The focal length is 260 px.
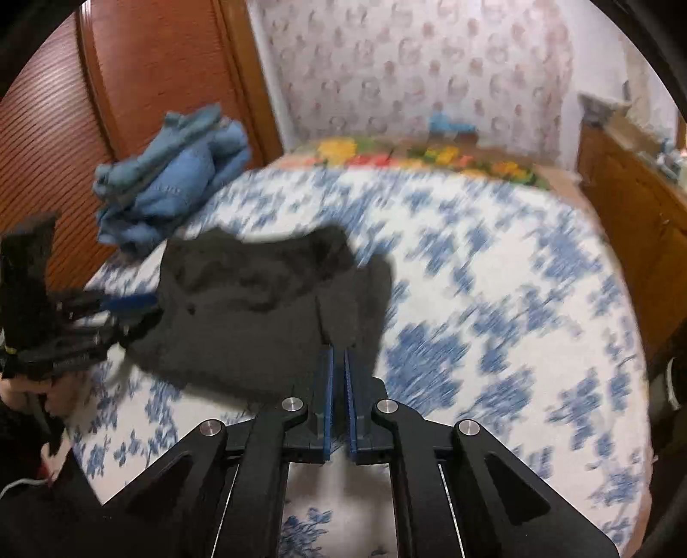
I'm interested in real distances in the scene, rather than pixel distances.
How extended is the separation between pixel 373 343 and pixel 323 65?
7.200ft

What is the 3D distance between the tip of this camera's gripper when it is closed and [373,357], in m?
0.030

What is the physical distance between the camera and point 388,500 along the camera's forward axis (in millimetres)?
93

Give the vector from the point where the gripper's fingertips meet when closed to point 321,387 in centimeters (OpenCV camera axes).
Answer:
(-0.6, -0.1, -4.2)

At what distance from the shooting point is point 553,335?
0.130 m

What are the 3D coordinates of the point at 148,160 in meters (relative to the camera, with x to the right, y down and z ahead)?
(-0.244, -0.161, 0.252)

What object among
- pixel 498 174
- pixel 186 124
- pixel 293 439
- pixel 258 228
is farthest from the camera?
pixel 498 174

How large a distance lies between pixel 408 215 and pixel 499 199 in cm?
11.4

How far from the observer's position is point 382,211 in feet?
0.851

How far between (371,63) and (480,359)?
2.076 m

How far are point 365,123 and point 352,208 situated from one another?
1.932 meters

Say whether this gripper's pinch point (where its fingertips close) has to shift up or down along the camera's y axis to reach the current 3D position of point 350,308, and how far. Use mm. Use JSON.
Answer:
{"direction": "up", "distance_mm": 22}

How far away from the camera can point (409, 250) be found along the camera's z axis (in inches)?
8.33

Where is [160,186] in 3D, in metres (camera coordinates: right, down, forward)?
(-0.226, -0.127, 0.268)

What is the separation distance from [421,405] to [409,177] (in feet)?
0.884

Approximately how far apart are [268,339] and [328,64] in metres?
2.173

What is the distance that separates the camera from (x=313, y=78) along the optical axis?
1.621 m

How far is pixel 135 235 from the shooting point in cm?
26.4

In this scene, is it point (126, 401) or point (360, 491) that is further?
point (126, 401)

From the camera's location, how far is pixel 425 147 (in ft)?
3.651

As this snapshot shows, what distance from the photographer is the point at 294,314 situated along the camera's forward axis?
163mm

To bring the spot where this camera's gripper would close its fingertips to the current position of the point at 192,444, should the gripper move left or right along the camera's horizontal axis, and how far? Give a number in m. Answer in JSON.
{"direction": "left", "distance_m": 0.040}

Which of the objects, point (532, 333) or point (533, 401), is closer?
point (533, 401)

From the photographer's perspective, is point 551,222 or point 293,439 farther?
point 551,222

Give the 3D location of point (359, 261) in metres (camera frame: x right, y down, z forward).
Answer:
(0.018, -0.019, 0.213)

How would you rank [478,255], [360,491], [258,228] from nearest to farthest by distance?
1. [360,491]
2. [478,255]
3. [258,228]

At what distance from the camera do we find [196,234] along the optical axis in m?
0.310
